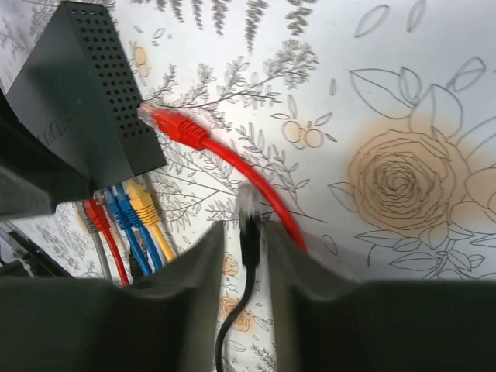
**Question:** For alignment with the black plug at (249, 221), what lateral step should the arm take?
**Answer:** 0.2 centimeters to the right

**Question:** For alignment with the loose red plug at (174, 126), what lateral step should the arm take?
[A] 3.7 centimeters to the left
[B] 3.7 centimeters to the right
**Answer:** A

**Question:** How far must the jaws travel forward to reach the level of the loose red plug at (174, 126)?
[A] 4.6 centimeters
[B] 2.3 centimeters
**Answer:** A

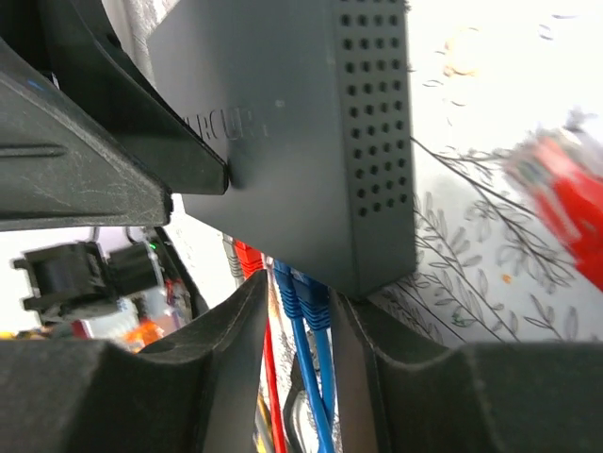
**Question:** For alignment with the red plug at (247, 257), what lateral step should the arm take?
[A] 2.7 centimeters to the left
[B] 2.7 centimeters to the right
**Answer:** A

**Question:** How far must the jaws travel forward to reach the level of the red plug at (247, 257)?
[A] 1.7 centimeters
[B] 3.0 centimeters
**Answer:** B

